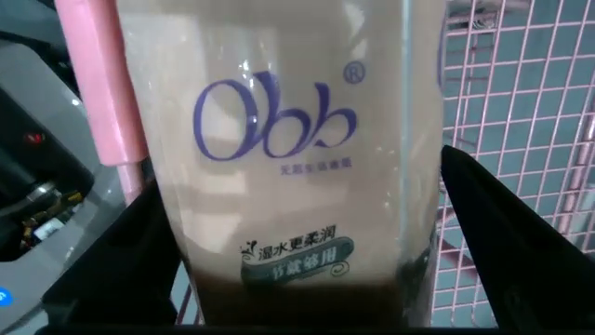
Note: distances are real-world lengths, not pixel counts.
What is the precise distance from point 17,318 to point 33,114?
421 millimetres

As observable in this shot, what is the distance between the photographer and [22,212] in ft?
2.13

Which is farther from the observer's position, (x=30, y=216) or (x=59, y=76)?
(x=30, y=216)

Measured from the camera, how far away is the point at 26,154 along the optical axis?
1.808ft

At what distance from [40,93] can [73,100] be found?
53 millimetres

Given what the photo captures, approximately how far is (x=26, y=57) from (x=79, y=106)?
3.91 inches

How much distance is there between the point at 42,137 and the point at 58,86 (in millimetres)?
100

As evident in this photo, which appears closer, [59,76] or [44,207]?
[59,76]

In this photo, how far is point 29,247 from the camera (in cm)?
64.2

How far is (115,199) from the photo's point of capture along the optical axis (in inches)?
21.65

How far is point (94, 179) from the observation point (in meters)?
0.56

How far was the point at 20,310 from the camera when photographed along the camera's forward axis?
613 millimetres

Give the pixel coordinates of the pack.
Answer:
(288,140)

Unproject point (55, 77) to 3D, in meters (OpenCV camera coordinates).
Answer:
(-0.383, -0.149, 0.486)

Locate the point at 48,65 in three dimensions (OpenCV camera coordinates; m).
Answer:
(-0.388, -0.166, 0.480)

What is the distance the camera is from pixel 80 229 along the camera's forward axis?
1.937 ft

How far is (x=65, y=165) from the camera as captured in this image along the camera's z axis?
55.1 cm
